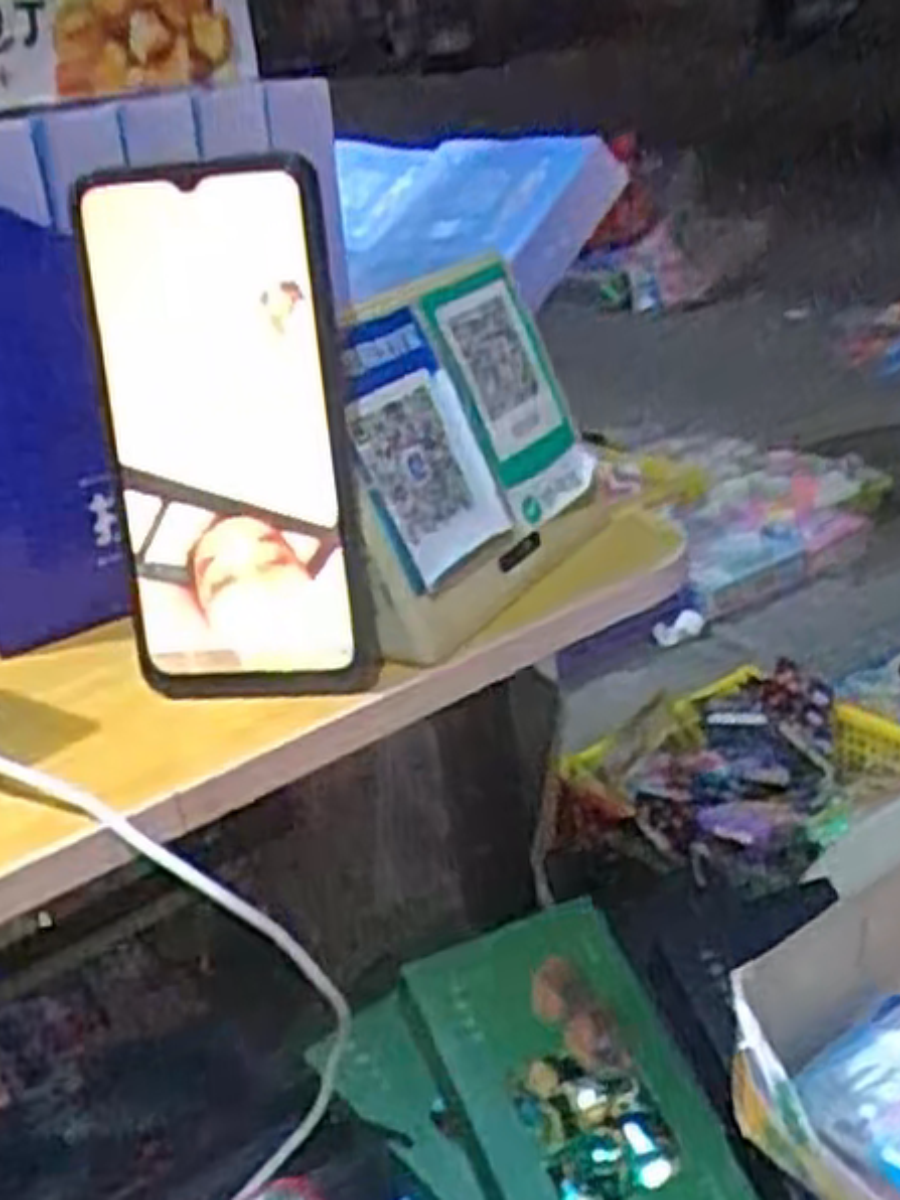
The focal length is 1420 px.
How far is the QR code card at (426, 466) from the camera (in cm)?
48.1
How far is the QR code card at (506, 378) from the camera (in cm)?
53.5
